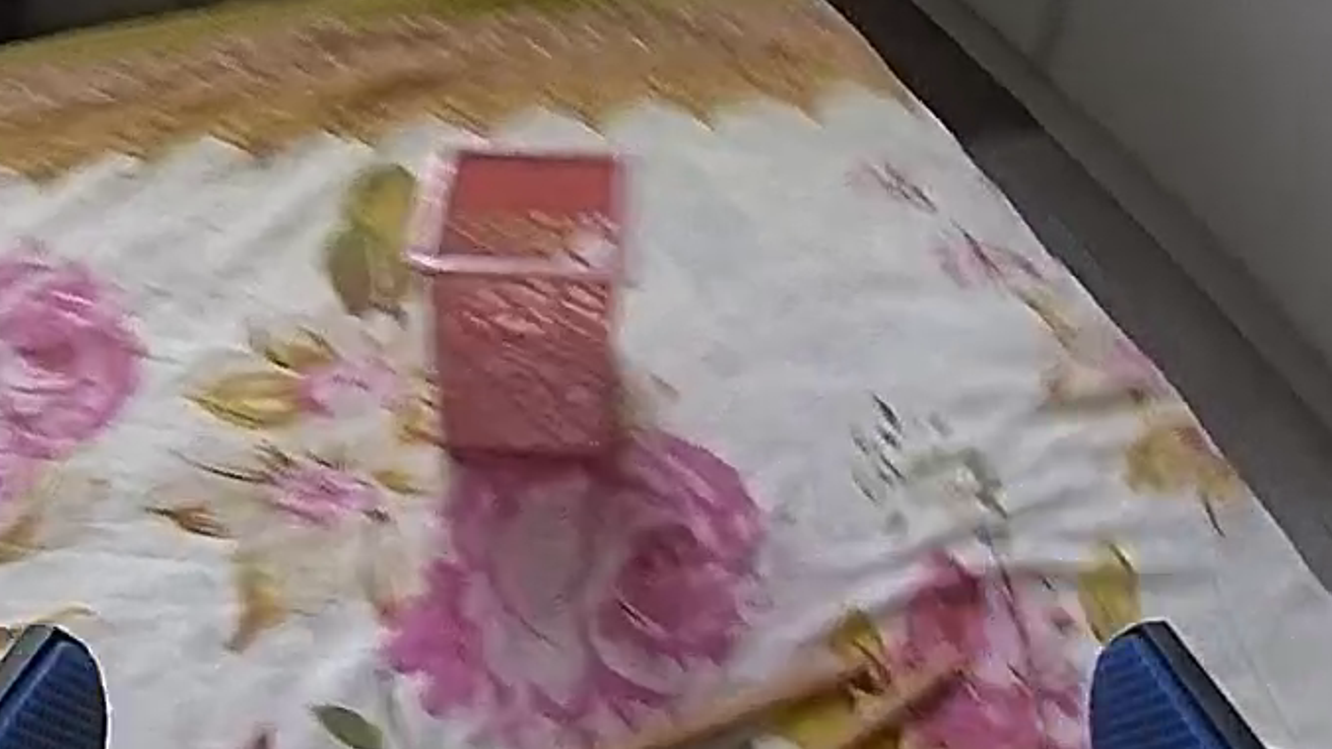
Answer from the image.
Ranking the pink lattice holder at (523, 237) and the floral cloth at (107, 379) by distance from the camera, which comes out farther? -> floral cloth
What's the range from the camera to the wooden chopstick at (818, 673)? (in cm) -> 40.5
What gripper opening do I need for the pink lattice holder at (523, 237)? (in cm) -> 6.8
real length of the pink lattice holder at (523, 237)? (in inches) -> 4.7
